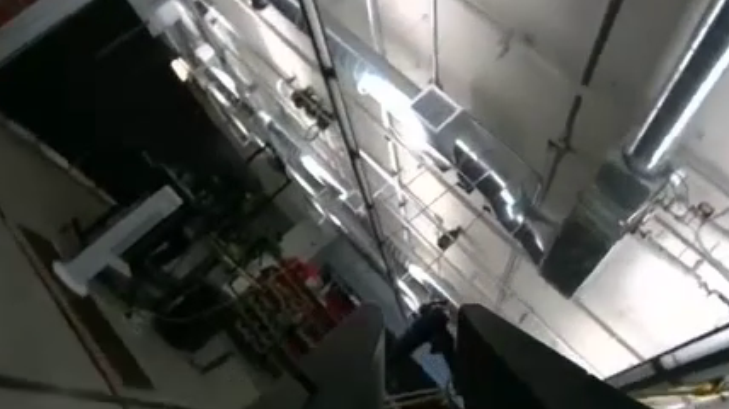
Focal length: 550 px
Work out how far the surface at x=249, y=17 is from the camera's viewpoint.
About 5133 millimeters from the camera.

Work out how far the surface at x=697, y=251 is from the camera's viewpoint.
About 2922 millimeters from the camera.

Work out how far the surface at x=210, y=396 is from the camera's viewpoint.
About 3433 millimeters from the camera.

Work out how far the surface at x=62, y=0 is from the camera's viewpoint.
About 3979 millimeters from the camera.

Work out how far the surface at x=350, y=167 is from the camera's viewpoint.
About 5312 millimeters from the camera.

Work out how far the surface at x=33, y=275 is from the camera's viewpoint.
About 2760 millimeters from the camera.

